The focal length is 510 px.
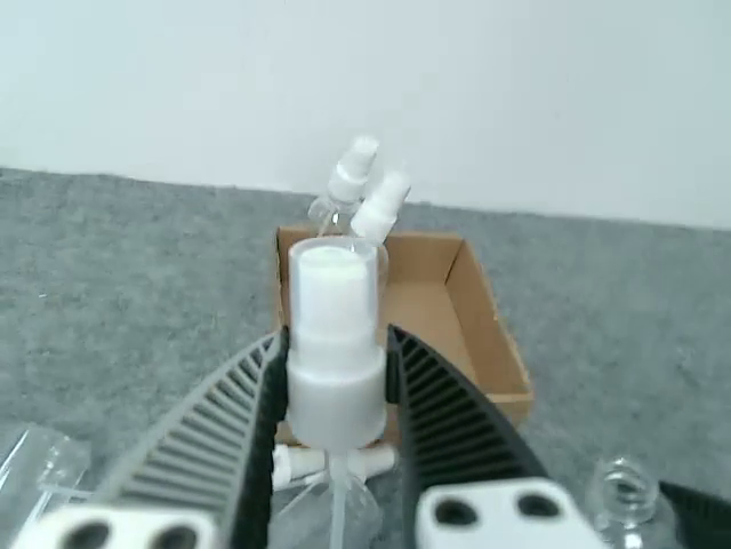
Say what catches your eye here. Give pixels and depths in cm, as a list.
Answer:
- cardboard box [493,334]: 37.9 cm

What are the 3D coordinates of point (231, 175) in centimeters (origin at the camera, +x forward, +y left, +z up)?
(47.2, 12.1, 9.2)

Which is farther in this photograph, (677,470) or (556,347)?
(556,347)

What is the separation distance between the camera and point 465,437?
9.1 centimetres

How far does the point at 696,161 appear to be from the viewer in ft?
1.773

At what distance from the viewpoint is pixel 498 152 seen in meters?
0.500

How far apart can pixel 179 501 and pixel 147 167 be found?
0.430 metres

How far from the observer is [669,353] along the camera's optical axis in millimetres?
473

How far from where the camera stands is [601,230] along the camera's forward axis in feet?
2.013

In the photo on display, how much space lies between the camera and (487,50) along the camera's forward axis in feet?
1.414

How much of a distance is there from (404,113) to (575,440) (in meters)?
0.301

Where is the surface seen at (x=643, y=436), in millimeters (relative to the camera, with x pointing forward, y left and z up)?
(395, -213, -122)

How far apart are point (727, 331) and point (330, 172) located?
1.390 ft

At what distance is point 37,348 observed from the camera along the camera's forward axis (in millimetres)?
347

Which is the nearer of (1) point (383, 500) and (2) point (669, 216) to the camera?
(1) point (383, 500)

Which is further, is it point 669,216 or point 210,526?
point 669,216

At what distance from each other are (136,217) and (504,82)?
1.146 feet

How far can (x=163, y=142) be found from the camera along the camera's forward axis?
1.452ft
